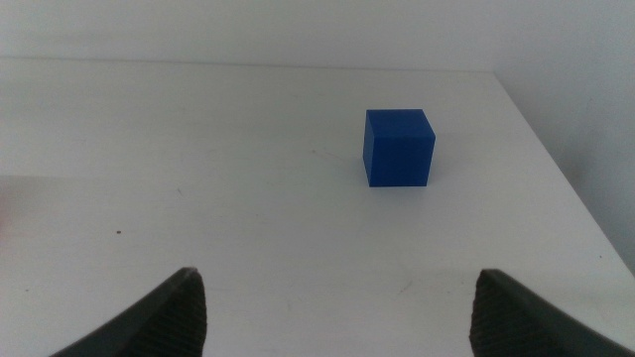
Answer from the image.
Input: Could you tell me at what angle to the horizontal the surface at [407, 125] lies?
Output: 1°.
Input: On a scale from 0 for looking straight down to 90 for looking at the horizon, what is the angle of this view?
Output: 55°.
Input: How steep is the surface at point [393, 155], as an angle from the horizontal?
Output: 90°.
